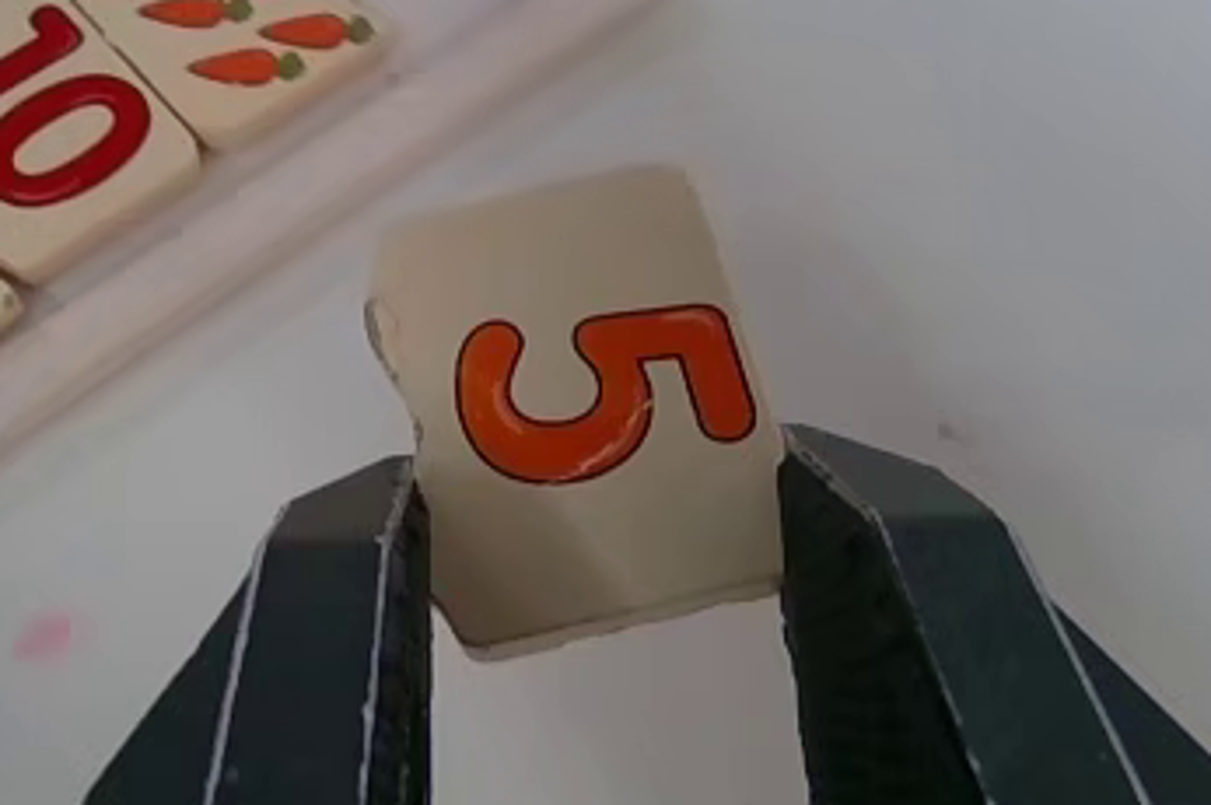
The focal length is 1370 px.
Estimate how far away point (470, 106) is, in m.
0.166
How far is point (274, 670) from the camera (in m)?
0.071
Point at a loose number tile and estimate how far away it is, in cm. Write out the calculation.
Position in the image: (586, 400)
Edge pixels: (527, 191), (636, 626)
Size in the image = sqrt((636 - 527)**2 + (626 - 191)**2) = 448 px
True size ~ 3.5 cm
Distance = focal length * true size / size in the image = 1370 * 3.5 / 448 = 10.7 cm
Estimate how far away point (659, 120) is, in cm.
16.7
